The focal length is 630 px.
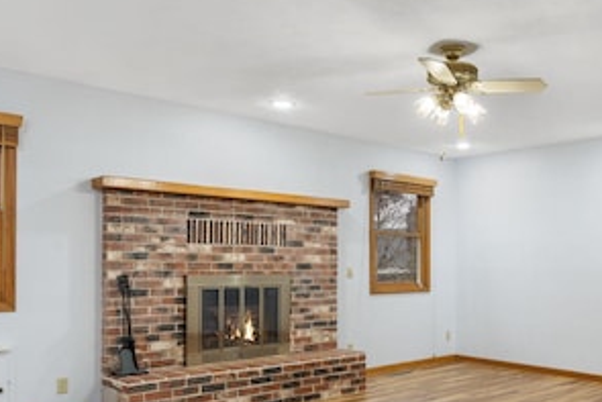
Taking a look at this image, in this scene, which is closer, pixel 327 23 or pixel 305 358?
pixel 327 23

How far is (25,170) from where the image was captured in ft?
16.0

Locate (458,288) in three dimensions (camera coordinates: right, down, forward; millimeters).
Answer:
(1938, 1077, 7513)

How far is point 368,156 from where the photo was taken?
6822 millimetres

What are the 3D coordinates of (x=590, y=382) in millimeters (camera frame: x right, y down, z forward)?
(2915, 1821, 5841)

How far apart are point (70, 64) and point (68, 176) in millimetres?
859

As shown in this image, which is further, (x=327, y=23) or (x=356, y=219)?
(x=356, y=219)

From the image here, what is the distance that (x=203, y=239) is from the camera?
18.1 ft

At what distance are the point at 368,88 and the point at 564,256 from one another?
3.11 m

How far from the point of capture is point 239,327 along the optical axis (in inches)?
221

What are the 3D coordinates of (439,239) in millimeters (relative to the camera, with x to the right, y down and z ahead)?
(1675, 466, 7420)

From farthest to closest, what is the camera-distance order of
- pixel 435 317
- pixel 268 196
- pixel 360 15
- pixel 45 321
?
1. pixel 435 317
2. pixel 268 196
3. pixel 45 321
4. pixel 360 15

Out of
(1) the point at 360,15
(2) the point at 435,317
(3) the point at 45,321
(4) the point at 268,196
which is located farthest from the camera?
(2) the point at 435,317

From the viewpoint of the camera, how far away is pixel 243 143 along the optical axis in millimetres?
5934

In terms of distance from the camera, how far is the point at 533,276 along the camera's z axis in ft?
21.8

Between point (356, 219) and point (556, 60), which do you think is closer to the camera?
point (556, 60)

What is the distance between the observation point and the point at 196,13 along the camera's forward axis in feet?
11.7

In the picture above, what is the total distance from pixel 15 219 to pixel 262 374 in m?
2.11

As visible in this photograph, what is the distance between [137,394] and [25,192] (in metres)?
1.62

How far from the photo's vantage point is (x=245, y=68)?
4.47 meters

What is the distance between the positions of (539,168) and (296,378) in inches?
138

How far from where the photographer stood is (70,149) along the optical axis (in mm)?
5086

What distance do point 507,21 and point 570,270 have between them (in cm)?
380
